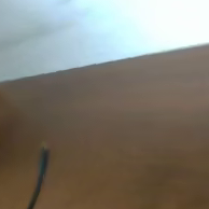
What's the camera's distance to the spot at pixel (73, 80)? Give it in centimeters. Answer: about 85.5 centimeters
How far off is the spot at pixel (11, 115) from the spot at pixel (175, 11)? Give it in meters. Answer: about 0.503 meters
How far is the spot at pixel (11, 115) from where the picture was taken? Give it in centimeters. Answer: about 92.4 centimeters
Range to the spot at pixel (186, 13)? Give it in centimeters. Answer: about 63.1 centimeters
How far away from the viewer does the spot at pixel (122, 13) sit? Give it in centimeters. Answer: about 68.8 centimeters
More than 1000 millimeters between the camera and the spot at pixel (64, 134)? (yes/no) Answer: no
